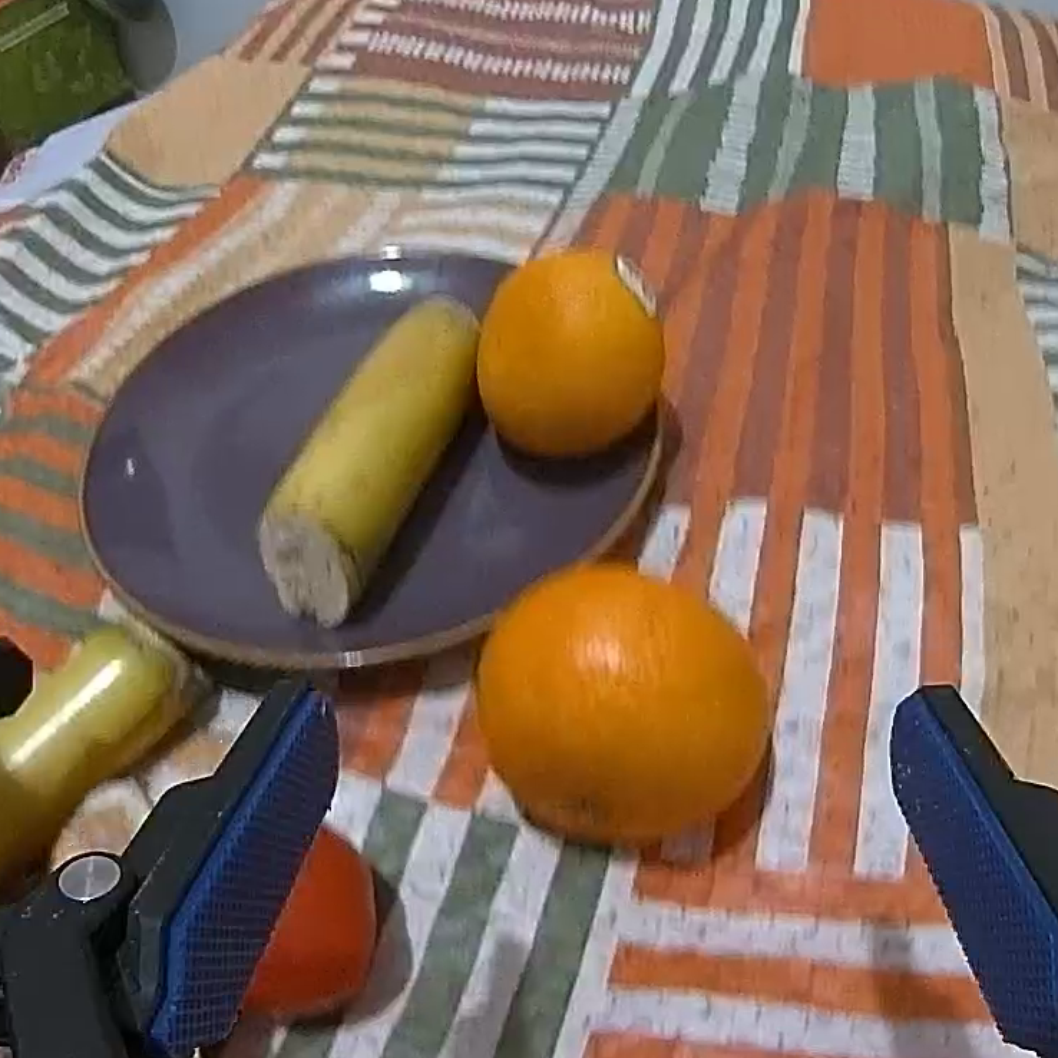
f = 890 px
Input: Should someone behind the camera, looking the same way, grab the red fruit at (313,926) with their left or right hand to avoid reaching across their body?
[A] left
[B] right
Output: [A]
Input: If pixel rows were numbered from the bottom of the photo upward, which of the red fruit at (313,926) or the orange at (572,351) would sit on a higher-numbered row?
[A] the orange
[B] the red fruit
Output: [A]
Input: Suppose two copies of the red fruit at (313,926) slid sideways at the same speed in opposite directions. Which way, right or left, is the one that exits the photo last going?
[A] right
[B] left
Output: [A]
